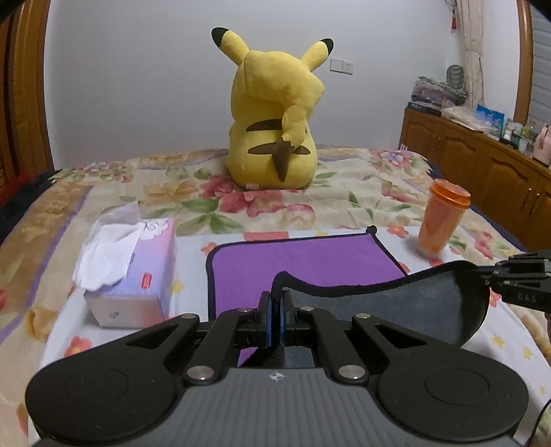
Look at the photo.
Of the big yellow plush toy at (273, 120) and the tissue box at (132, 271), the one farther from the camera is the big yellow plush toy.
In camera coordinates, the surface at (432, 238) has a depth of 15.6 inches.
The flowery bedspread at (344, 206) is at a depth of 23.2 inches.
